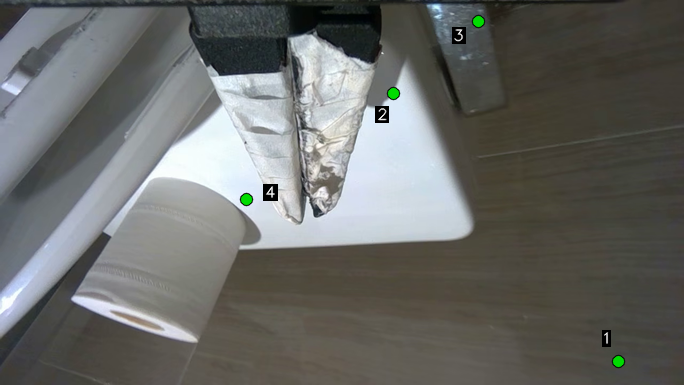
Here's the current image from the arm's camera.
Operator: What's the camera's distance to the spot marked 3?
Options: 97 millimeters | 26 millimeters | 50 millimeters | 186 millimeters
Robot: 186 millimeters
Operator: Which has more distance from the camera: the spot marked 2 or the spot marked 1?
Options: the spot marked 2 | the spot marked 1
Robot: the spot marked 1
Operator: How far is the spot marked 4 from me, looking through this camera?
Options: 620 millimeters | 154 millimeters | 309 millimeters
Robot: 309 millimeters
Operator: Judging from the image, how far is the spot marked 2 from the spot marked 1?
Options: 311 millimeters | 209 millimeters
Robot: 311 millimeters
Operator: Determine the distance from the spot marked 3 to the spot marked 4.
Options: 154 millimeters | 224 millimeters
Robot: 224 millimeters
